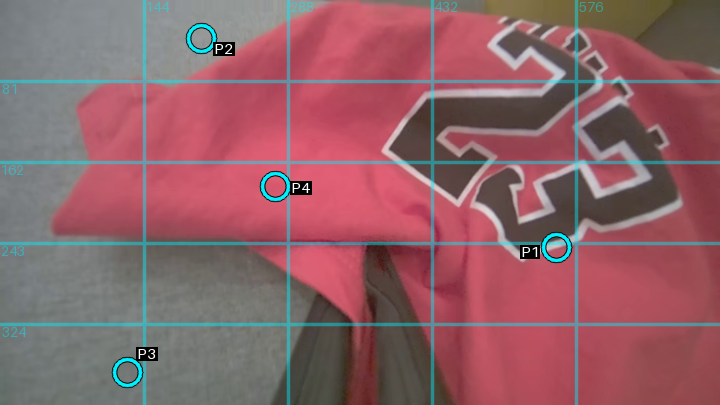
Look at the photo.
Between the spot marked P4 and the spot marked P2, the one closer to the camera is the spot marked P4.
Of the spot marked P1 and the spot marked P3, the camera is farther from the spot marked P1.
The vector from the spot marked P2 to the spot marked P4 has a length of 5.1 in.
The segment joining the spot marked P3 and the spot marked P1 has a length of 5.9 in.
